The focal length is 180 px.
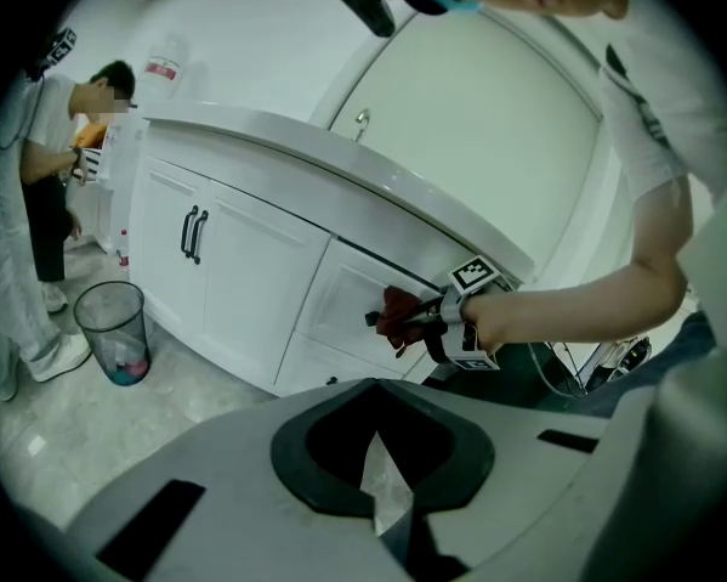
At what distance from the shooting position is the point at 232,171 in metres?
0.28

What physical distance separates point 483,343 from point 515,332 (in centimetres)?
4.4

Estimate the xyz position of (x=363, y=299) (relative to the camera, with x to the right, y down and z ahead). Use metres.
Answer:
(0.000, 0.017, 0.355)

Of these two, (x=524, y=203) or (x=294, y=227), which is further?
(x=524, y=203)

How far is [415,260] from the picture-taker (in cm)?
32.2

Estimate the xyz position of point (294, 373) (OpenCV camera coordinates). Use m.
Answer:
(-0.180, 0.214, 0.438)

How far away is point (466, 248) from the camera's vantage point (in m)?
0.31

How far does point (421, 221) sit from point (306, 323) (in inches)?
12.00

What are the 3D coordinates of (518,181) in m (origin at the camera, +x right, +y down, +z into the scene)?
(0.867, -0.621, 0.746)

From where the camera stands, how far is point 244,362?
1.444ft

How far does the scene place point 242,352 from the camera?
1.403 ft

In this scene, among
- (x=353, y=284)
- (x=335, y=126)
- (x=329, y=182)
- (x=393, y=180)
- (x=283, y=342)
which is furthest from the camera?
(x=335, y=126)

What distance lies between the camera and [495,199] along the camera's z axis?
79.9 centimetres

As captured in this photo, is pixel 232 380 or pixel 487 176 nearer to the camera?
pixel 232 380

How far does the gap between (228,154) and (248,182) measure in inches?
3.17

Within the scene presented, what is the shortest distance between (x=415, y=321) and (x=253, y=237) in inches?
13.64

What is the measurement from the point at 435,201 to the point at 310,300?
0.948 feet

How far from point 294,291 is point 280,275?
0.135 feet

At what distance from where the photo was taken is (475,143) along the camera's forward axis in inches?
27.84

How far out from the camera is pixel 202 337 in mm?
424

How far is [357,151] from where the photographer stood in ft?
0.77

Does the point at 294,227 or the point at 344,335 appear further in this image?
the point at 344,335

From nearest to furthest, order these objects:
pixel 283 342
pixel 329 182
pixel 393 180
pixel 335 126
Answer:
pixel 393 180 < pixel 329 182 < pixel 283 342 < pixel 335 126
